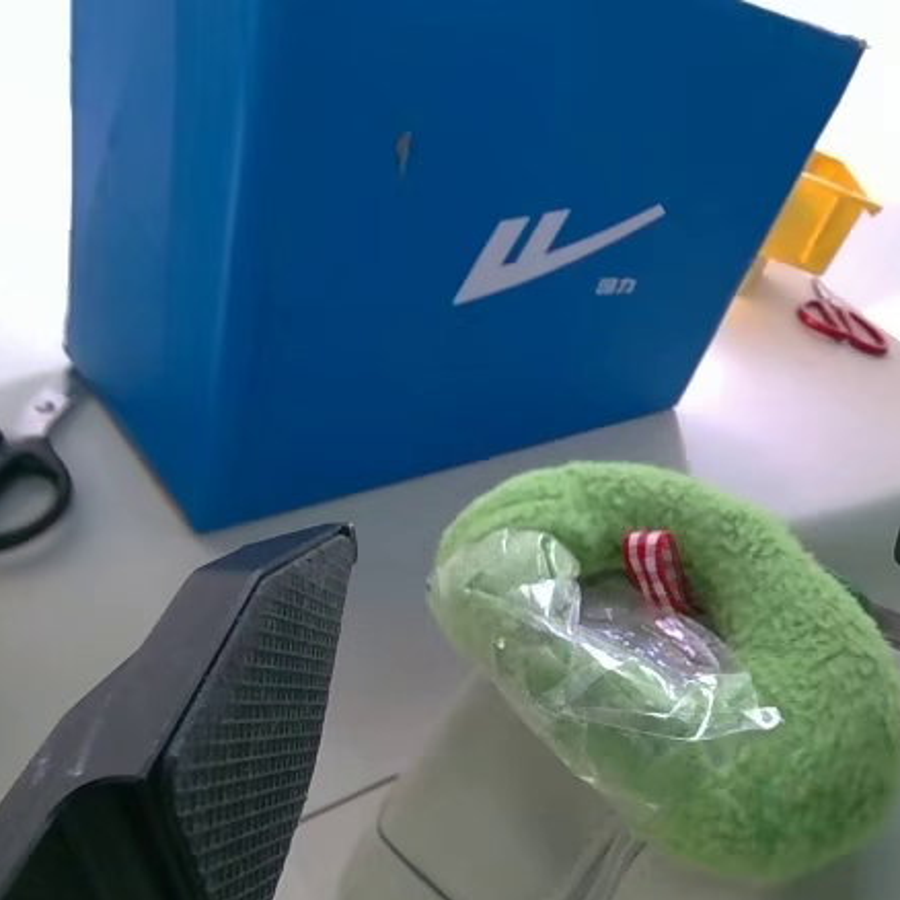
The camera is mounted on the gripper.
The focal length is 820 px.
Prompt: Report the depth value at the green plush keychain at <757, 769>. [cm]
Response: 10.4 centimeters

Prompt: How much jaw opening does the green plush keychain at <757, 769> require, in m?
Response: 0.048 meters

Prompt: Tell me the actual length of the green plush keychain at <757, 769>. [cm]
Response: 7.4 centimeters

